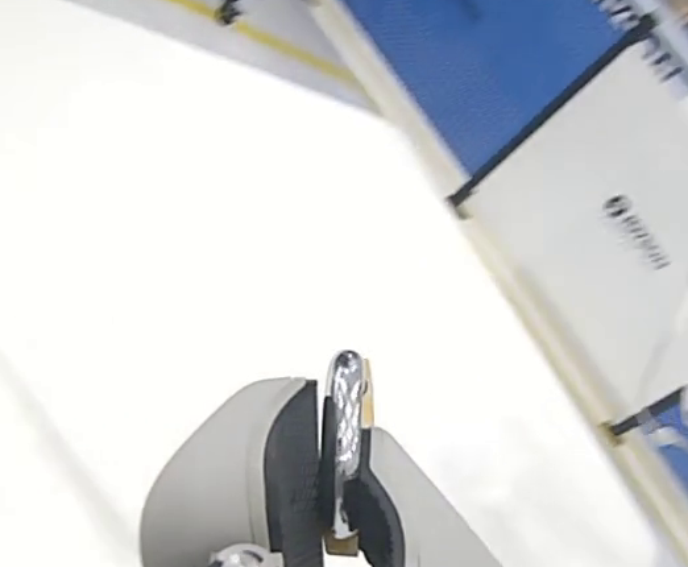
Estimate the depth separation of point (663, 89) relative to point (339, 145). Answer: 219.9 cm.
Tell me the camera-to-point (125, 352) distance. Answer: 28.1 cm.
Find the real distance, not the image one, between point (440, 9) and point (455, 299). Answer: 295.4 cm.
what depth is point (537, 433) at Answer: 58.2 cm.
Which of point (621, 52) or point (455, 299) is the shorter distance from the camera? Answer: Point (455, 299).
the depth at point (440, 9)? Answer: 326.9 cm.
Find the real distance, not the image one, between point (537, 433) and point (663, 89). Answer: 269.0 cm.
